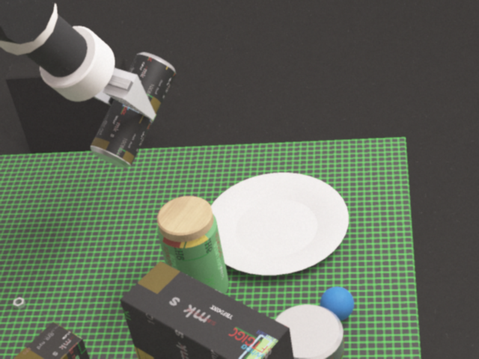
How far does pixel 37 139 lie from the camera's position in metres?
2.962

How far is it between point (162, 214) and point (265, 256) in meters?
0.171

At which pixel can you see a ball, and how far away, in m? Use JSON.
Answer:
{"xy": [337, 302], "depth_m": 1.145}

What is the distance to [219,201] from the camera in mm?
1330

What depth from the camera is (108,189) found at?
1.400 meters

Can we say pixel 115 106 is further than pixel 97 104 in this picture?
No

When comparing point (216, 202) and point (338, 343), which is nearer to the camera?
point (338, 343)

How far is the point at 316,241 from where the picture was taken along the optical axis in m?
1.262

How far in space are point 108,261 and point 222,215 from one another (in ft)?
0.528

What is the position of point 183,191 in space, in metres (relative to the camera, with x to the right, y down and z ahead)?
(-0.077, 0.016, 1.377)

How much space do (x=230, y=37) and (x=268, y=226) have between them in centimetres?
211.3

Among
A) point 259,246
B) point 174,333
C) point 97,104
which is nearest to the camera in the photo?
point 174,333

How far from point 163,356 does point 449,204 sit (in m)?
1.768

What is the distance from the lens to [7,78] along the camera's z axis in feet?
9.244

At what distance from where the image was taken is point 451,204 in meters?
2.614

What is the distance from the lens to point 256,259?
1.249 metres

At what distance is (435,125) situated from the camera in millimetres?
2863

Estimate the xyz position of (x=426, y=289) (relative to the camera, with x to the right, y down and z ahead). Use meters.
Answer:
(0.453, 0.268, 2.407)
